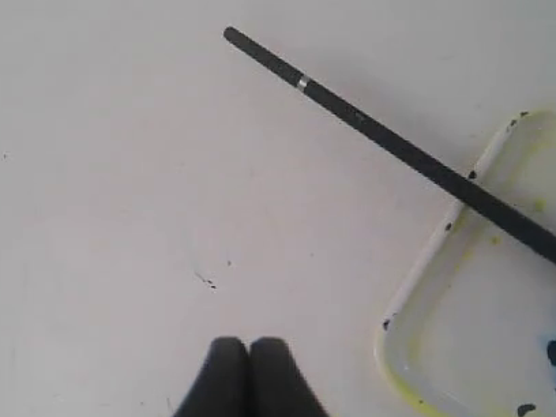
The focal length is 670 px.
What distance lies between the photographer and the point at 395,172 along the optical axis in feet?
1.310

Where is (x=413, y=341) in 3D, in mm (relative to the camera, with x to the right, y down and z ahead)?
(74, 72, 372)

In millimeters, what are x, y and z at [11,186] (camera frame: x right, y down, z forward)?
(-160, -14, 397)

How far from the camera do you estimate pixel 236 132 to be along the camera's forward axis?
1.333 ft

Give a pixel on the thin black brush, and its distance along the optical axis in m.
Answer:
(405, 154), 0.376 m

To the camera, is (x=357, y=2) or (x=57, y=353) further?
(x=357, y=2)

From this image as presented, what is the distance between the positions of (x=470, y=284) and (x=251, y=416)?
0.307 metres

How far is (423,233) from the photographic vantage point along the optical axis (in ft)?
1.276

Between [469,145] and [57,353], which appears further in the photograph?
[469,145]

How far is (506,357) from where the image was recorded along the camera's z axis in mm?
370

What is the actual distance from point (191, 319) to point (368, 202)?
12.2 cm

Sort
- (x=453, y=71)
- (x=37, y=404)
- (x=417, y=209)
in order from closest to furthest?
(x=37, y=404) < (x=417, y=209) < (x=453, y=71)

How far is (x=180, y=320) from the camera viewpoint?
0.374 meters

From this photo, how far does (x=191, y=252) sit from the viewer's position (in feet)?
1.262

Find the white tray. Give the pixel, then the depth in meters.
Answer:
(447, 322), 0.375 meters

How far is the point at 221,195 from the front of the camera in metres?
0.394

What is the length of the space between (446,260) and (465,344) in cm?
4.6

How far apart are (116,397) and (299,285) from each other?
11.8cm

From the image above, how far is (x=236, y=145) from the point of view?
404 mm
